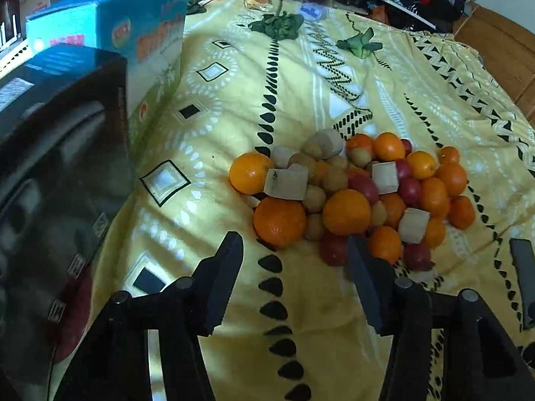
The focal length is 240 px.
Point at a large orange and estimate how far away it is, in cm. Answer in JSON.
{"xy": [279, 220], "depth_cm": 16.7}
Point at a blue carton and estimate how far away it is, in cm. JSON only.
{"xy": [146, 30], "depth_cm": 12.8}
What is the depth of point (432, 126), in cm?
40.6
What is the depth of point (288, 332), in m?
0.127
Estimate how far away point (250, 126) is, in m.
0.247
